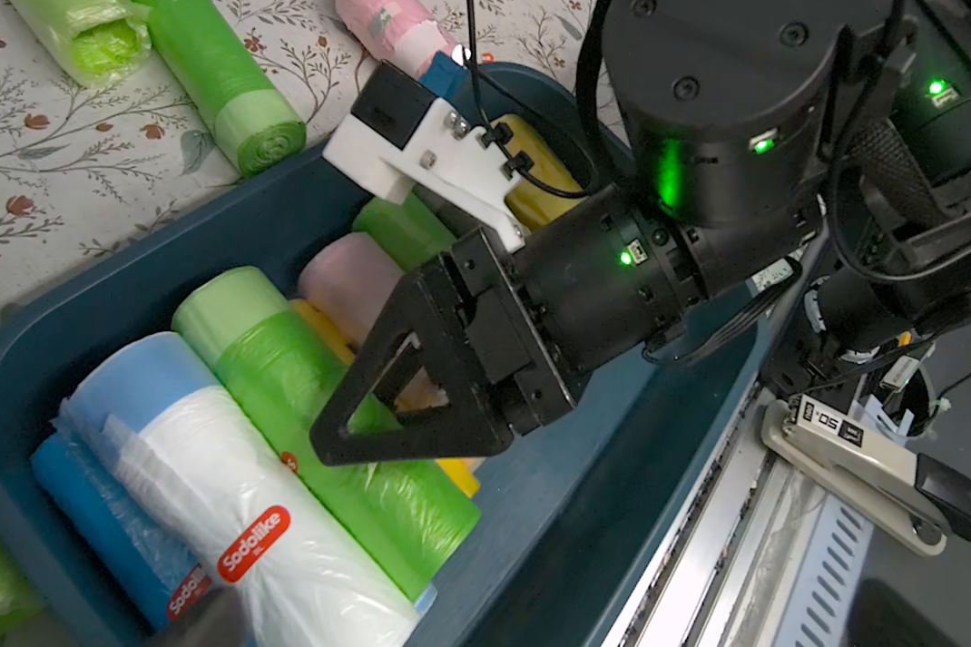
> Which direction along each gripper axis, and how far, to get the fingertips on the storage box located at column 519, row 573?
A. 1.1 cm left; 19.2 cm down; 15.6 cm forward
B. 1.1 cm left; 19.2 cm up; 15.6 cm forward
A
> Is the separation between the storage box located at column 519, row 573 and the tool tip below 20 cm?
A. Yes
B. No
B
